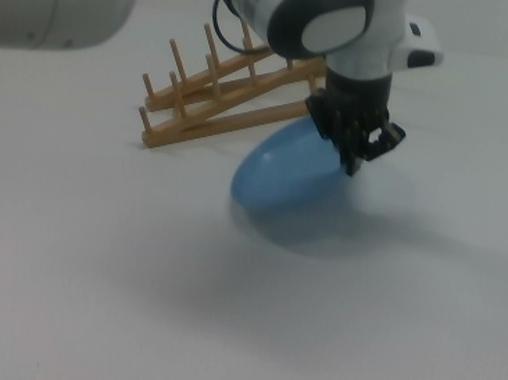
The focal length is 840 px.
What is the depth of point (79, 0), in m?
0.61
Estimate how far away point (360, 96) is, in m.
0.91
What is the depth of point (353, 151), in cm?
99.8
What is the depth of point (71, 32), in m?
0.62
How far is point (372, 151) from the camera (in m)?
0.98
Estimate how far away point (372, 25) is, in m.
0.85
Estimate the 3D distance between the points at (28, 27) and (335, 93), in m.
0.39
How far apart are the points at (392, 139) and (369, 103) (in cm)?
5.9
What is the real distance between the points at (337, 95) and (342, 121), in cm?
6.2
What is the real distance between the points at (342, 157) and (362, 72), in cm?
17.0
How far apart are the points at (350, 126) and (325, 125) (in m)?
0.05
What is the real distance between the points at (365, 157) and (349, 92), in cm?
11.1
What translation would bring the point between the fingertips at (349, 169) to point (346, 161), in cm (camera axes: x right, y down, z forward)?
-0.3, -1.2, -1.3
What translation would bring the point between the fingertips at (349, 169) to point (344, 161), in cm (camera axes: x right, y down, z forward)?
-0.5, -1.2, -1.7
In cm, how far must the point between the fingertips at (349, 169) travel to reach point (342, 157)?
3.0
